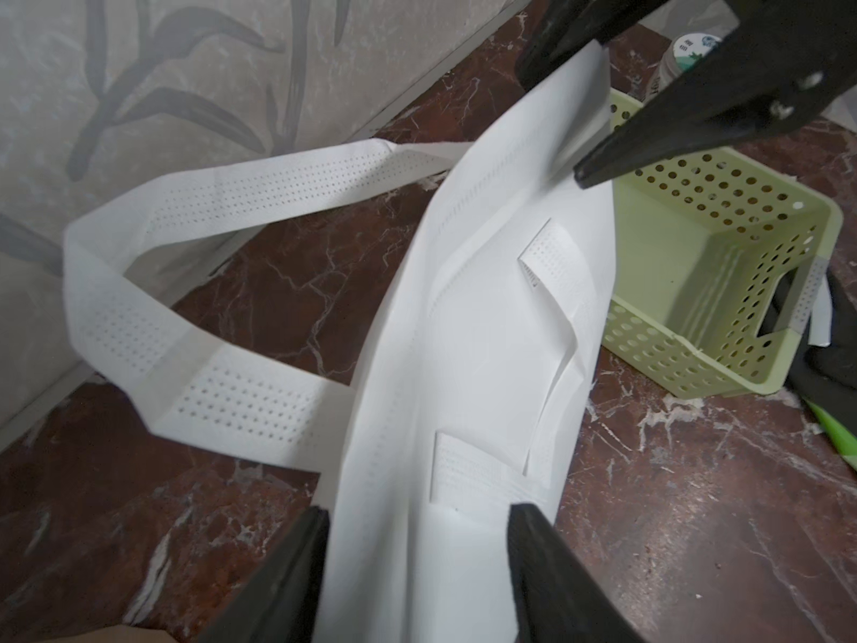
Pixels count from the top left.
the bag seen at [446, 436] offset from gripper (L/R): 1.0 centimetres to the right
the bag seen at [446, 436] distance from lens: 12.3 centimetres
